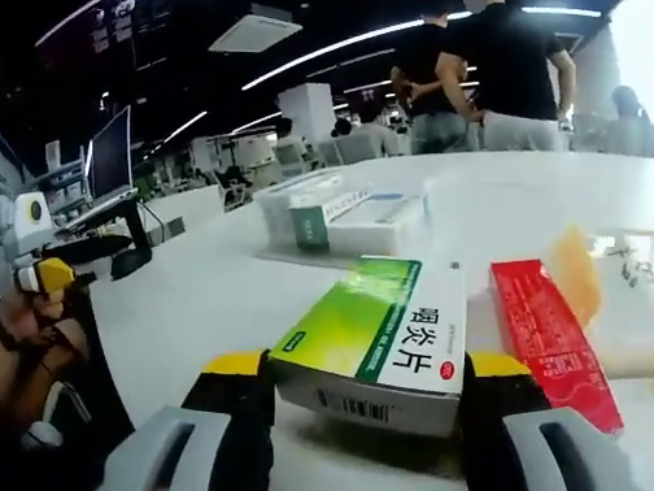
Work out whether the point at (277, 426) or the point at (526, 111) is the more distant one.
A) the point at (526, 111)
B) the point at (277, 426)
A
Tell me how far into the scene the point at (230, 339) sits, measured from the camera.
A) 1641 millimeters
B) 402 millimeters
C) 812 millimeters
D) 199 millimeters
D
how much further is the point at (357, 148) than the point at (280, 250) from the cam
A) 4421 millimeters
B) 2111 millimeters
B
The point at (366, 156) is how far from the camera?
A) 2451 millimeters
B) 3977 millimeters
A
